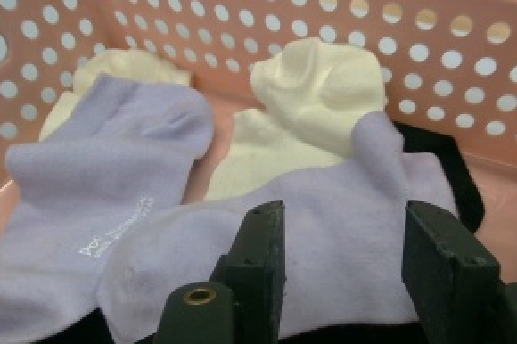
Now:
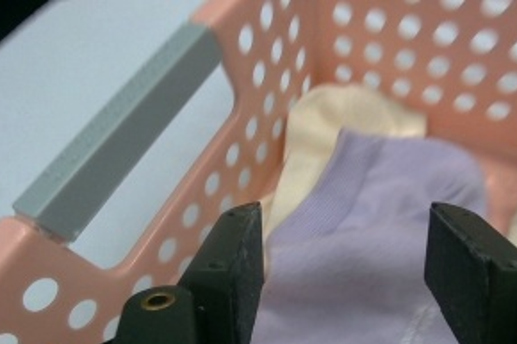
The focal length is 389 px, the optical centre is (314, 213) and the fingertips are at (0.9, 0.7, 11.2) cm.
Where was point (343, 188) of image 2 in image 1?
[94, 115]
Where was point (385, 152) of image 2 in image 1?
[139, 93]
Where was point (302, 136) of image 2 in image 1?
[84, 84]
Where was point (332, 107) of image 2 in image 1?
[116, 65]
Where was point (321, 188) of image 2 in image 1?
[75, 114]
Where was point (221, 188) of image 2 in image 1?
out of view
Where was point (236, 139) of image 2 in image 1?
[9, 77]
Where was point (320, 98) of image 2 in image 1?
[107, 58]
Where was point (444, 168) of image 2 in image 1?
[178, 102]
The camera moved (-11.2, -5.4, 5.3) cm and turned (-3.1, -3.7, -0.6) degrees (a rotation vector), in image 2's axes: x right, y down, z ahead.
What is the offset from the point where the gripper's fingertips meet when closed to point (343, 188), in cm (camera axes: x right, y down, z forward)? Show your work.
In image 1: (94, 115)
Lens distortion: small
Corrected for the turn = (94, 115) rotated by (3.1, 3.7, 0.6) degrees = (124, 94)
Disparity in x = 124 - 343 = -219 px
Pixels from centre = 124 - 314 = -190 px
Depth = (focal length · move right - pixels from centre · move ahead) / disparity = (389 · (-11.2) - (-190) · 5.3) / (-219) = (-4356.8 - (-1007)) / (-219) = -3349.8 / (-219) = 15.3 cm
Right of the camera = (x - centre x) · depth / focal length = (343 - 314) · 15.3 / 389 = 1.1 cm
Down from the camera = (y - centre y) · depth / focal length = (188 - 213) · 15.3 / 389 = -1.0 cm
Offset = (right, down, depth) - fingertips = (1.1, -1.0, 15.3) - (0.9, 0.7, 11.2) = (0.2, -1.7, 4.1) cm
If I closed now, would that point be between the fingertips? no
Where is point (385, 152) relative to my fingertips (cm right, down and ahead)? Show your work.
In image 1: (139, 93)
Lens distortion: small
Corrected for the turn = (139, 93) rotated by (3.1, 3.7, 0.6) degrees = (167, 71)
Disparity in x = 167 - 385 = -218 px
Pixels from centre = 167 - 314 = -147 px
Depth = (focal length · move right - pixels from centre · move ahead) / disparity = (389 · (-11.2) - (-147) · 5.3) / (-218) = (-4356.8 - (-779.1)) / (-218) = -3577.7 / (-218) = 16.4 cm
Right of the camera = (x - centre x) · depth / focal length = (385 - 314) · 16.4 / 389 = 3.0 cm
Down from the camera = (y - centre y) · depth / focal length = (152 - 213) · 16.4 / 389 = -2.6 cm
Offset = (right, down, depth) - fingertips = (3.0, -2.6, 16.4) - (0.9, 0.7, 11.2) = (2.1, -3.3, 5.2) cm
If I closed now, would that point be between the fingertips? no
